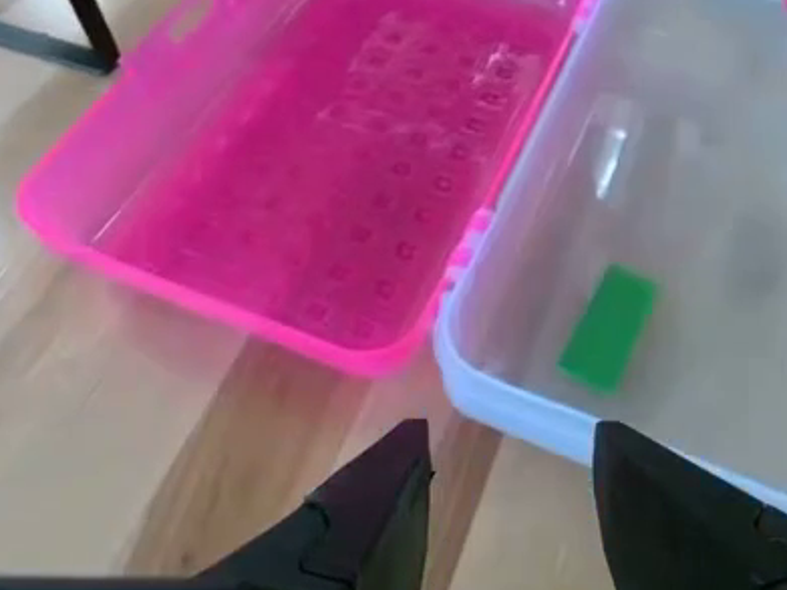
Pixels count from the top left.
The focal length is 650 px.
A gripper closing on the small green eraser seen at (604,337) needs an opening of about 1.8 cm.
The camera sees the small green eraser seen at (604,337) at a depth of 20.7 cm.
